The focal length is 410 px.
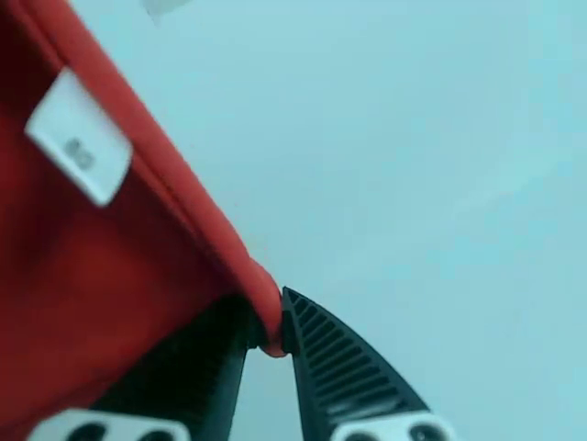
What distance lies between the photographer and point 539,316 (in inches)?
23.65

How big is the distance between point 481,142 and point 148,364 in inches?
21.34

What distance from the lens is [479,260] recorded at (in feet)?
1.936

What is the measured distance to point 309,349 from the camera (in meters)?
0.100

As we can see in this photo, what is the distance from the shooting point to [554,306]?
59.8 cm

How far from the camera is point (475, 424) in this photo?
0.616m

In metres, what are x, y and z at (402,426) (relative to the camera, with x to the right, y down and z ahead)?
(0.018, 0.038, 0.076)

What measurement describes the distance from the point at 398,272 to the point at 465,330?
5.35 inches

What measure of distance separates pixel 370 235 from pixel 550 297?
282mm

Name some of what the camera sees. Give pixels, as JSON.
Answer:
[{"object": "white label", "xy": [79, 139]}]

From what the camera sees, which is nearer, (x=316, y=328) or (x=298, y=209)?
(x=316, y=328)

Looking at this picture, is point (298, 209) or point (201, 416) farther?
point (298, 209)

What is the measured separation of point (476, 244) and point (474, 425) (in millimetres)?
272

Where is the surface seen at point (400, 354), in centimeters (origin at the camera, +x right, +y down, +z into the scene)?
(14.4, 19.5, 60.8)

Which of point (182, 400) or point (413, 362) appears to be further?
point (413, 362)

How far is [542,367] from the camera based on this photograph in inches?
23.88

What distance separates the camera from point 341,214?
54.3cm

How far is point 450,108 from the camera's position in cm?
52.0
